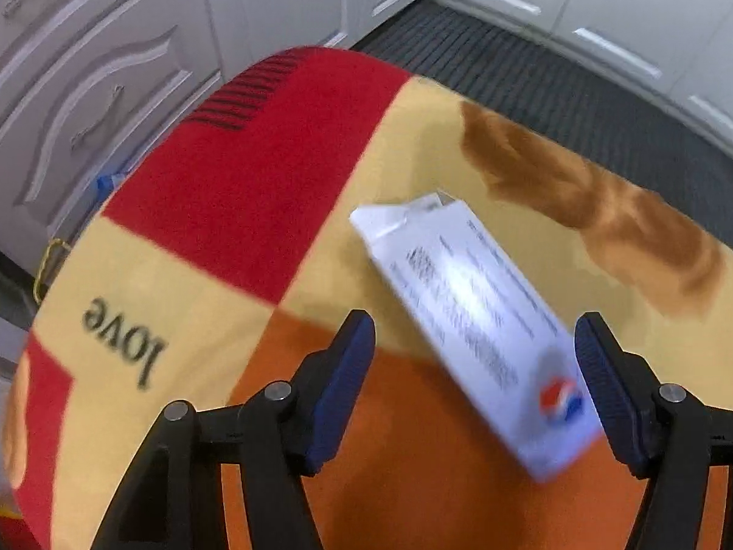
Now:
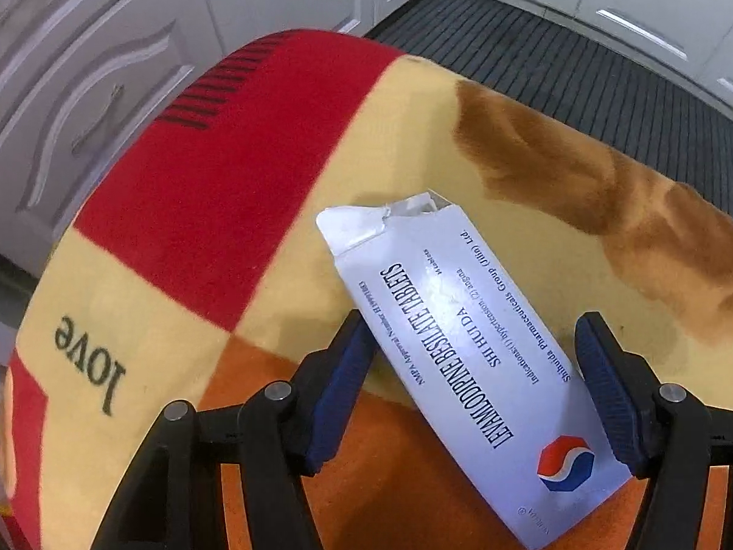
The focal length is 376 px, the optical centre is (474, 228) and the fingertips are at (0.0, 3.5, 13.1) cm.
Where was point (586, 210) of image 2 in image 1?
[568, 210]
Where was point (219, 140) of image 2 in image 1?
[253, 142]
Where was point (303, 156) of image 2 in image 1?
[333, 159]
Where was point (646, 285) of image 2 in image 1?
[617, 269]
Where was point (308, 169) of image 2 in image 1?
[338, 171]
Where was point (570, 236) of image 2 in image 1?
[555, 229]
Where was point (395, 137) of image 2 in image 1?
[411, 147]
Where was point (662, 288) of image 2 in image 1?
[631, 272]
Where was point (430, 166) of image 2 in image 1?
[441, 172]
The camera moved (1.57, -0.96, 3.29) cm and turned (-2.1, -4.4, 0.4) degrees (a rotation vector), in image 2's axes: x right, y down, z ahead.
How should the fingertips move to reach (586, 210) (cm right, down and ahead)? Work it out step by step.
Same point in image 1: (568, 210)
Lens distortion: too large to triangulate
Estimated depth ≈ 15.1 cm
Right of the camera = (x - centre x) · depth / focal length = (586 - 474) · 15.1 / 376 = 4.5 cm
Down from the camera = (y - centre y) · depth / focal length = (210 - 228) · 15.1 / 376 = -0.7 cm
Offset = (right, down, depth) - fingertips = (4.5, -0.7, 15.1) - (0.0, 3.5, 13.1) = (4.5, -4.2, 2.0) cm
Between the fingers? no
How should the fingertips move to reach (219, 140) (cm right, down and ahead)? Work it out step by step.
Same point in image 1: (253, 142)
Lens distortion: too large to triangulate
Estimated depth ≈ 14.2 cm
Right of the camera ≈ -11.9 cm
Down from the camera ≈ -4.1 cm
Offset = (right, down, depth) - fingertips = (-11.9, -4.1, 14.2) - (0.0, 3.5, 13.1) = (-11.9, -7.6, 1.1) cm
Between the fingers? no
